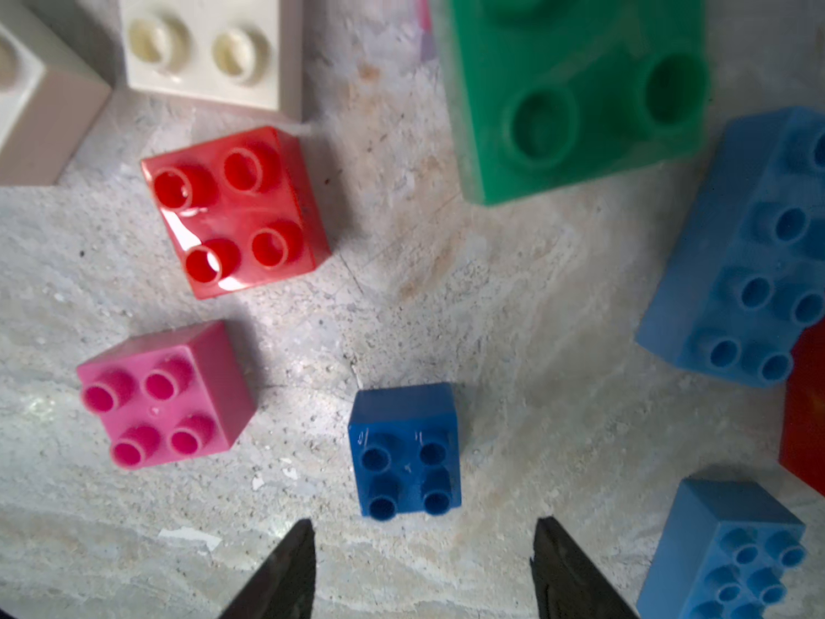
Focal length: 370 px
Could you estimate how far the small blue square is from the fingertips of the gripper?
approx. 2.1cm
